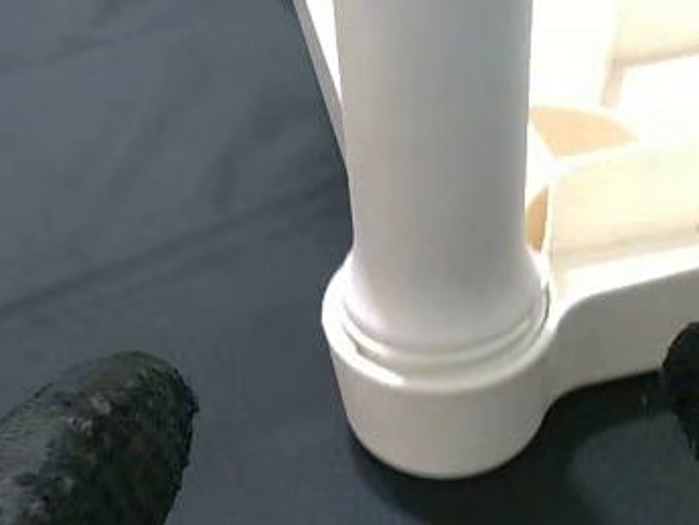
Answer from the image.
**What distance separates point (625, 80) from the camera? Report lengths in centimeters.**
Point (625, 80) sits about 30.3 cm away.

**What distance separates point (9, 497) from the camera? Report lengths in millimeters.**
That's 65 mm.

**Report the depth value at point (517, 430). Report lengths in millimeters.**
I'd say 185 mm.

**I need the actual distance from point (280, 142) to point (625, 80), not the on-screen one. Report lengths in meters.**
It's about 0.131 m.

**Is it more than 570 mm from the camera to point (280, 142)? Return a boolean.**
false

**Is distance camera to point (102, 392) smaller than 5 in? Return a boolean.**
true

